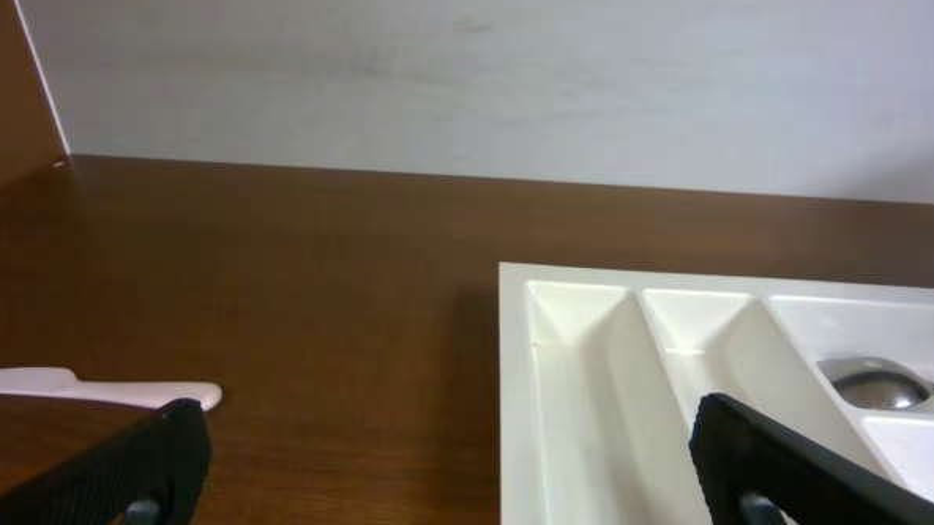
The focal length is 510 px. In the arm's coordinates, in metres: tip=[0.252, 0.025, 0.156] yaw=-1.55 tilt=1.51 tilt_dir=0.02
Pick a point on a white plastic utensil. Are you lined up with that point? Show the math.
White plastic utensil: pixel (37, 382)
Where the gripper would land if it went straight down: below the image
Gap right in the image ≈ -0.259 m
Gap up in the image ≈ 0.167 m
Image right, in the arm's axes = (cos(yaw), sin(yaw)) = (cos(-1.55), sin(-1.55)) = (0.021, -1.000)
Image up, in the arm's axes = (-sin(yaw), cos(yaw)) = (1.000, 0.021)
Move = gap right * image right + gap up * image up = -0.259 * (0.021, -1.000) + 0.167 * (1.000, 0.021) = (0.162, 0.263) m
Goal = tip + move = (0.252, 0.025) + (0.162, 0.263) = (0.414, 0.288) m
Distance to move = sqrt(0.162^2 + 0.263^2) = 0.309 m
Lined up (within 0.02 m)? 0.309 >= 0.02, so no
